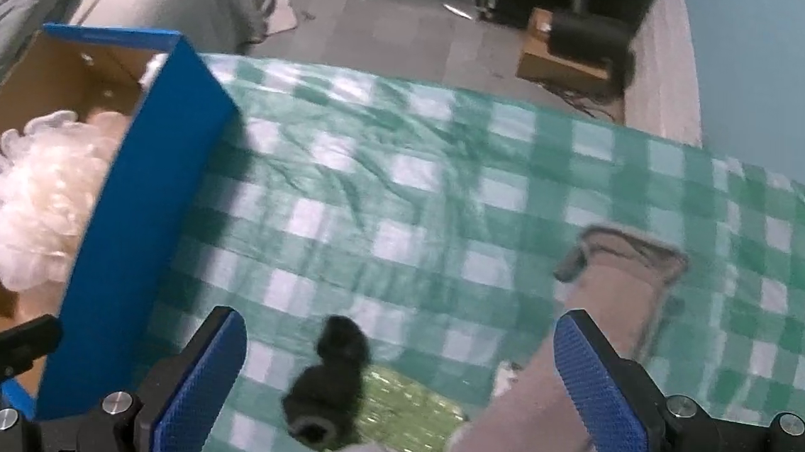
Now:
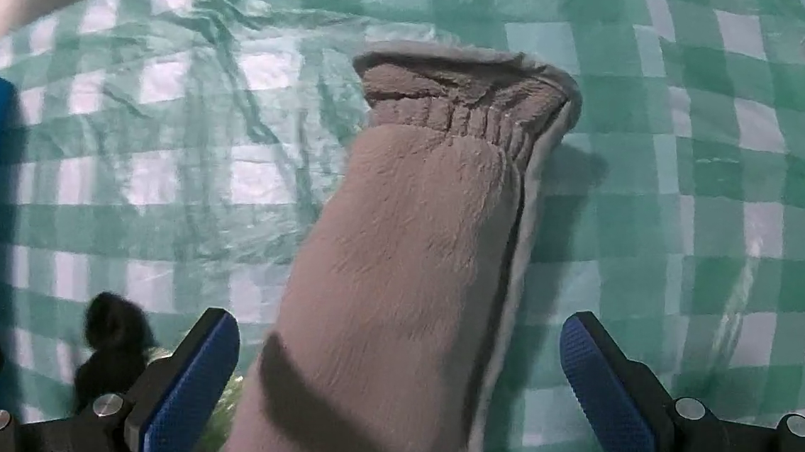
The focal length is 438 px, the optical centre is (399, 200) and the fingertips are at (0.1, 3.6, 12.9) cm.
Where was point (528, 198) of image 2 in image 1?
[655, 320]
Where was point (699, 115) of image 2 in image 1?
[740, 284]
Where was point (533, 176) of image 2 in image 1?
[660, 308]
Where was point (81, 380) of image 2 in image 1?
[303, 379]
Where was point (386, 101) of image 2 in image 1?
[610, 254]
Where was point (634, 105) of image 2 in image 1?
[706, 272]
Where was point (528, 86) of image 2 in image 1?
[673, 261]
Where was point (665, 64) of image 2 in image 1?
[729, 249]
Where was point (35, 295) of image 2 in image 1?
[236, 297]
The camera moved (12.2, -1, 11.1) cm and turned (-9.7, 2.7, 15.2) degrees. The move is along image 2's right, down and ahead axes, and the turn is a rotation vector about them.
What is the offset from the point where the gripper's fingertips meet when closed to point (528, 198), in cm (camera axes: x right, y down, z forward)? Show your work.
Same point in image 1: (655, 320)
Lens distortion: too large to triangulate
Depth ≈ 15.0 cm
Right of the camera ≈ 4.6 cm
Down from the camera ≈ -0.1 cm
From the fingertips = (right, down, depth) − fingertips = (4.6, -0.1, 15.0) − (0.1, 3.6, 12.9) = (4.5, -3.7, 2.1) cm
Between the fingers? no
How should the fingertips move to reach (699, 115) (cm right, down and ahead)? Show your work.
Same point in image 1: (740, 284)
Lens distortion: too large to triangulate
Depth ≈ 18.7 cm
Right of the camera ≈ 15.8 cm
Down from the camera ≈ -4.5 cm
From the fingertips = (right, down, depth) − fingertips = (15.8, -4.5, 18.7) − (0.1, 3.6, 12.9) = (15.7, -8.1, 5.8) cm
Between the fingers? no
